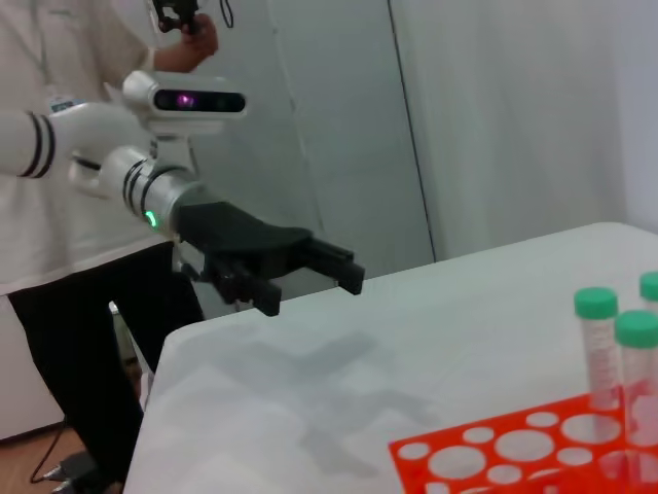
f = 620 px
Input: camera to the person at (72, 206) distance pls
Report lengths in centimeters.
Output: 127.2 cm
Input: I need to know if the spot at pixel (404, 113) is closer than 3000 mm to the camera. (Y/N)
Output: Y
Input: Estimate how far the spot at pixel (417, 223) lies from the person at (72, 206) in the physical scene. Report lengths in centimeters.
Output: 104.1 cm
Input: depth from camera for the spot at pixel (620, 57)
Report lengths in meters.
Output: 0.722 m
